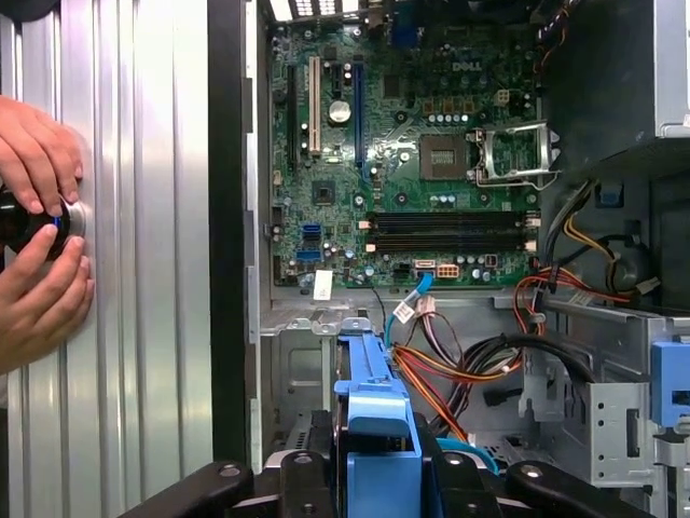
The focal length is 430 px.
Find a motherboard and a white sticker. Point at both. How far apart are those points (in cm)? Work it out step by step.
Motherboard: at (382, 204), depth ≈ 39.1 cm
White sticker: at (325, 275), depth ≈ 33.7 cm
Difference in the image plane ≈ 8.1 cm
Depth difference = 39.1 − 33.7 = 5.4 cm
Total distance = √(difference in the image plane² + depth difference²) = √(8.1² + 5.4²) = 9.7 cm
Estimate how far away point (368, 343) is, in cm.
20.5
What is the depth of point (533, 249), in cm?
37.9
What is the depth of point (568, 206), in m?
0.374
